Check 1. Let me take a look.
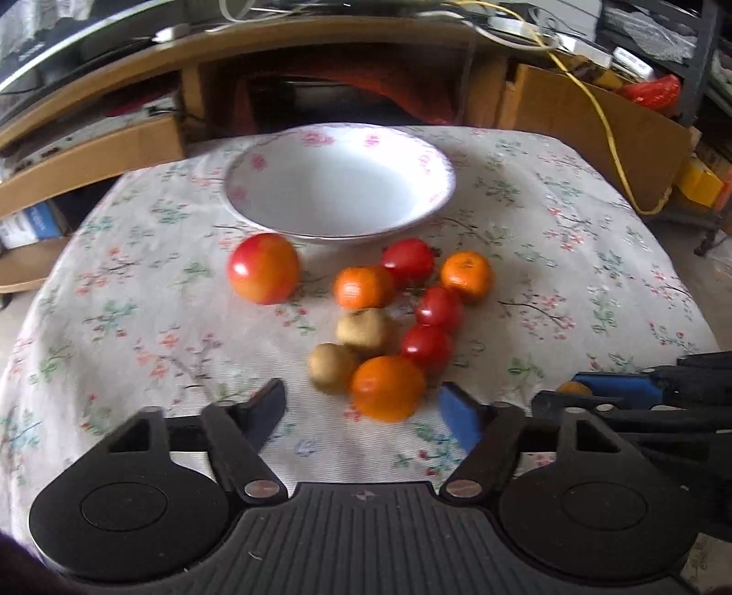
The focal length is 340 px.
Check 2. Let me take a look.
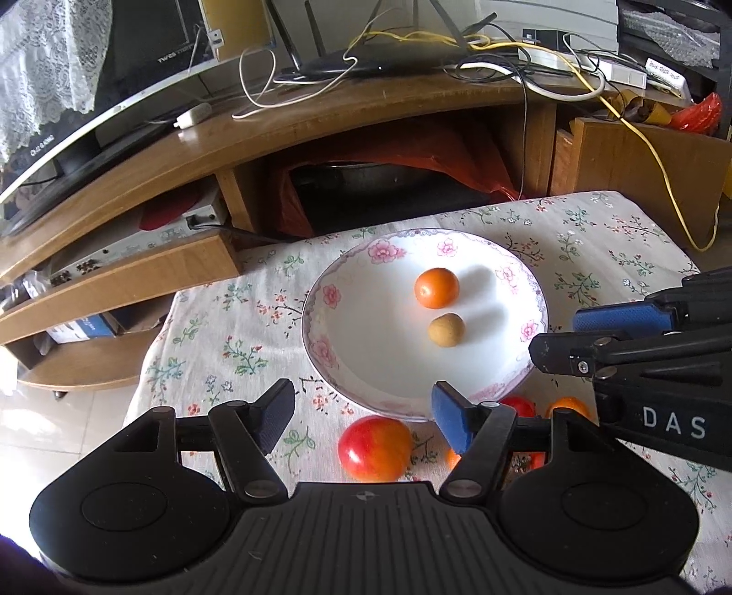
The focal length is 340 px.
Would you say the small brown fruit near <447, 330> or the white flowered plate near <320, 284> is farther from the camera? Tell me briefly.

Looks like the white flowered plate.

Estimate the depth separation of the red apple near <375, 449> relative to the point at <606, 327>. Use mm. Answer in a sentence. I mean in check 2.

The red apple near <375, 449> is 41 millimetres farther back.

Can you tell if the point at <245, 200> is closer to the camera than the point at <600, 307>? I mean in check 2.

no

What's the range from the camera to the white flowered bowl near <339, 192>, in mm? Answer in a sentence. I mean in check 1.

Its depth is about 272 millimetres.

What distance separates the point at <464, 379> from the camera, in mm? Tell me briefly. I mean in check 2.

Maybe 227 millimetres.

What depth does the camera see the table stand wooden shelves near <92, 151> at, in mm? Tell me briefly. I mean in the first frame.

Somewhere near 282 millimetres.

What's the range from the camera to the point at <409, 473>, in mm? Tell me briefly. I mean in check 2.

198 millimetres.

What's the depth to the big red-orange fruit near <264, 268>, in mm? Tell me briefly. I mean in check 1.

Looks like 182 millimetres.

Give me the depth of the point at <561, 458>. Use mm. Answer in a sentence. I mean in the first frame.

I'd estimate 65 millimetres.

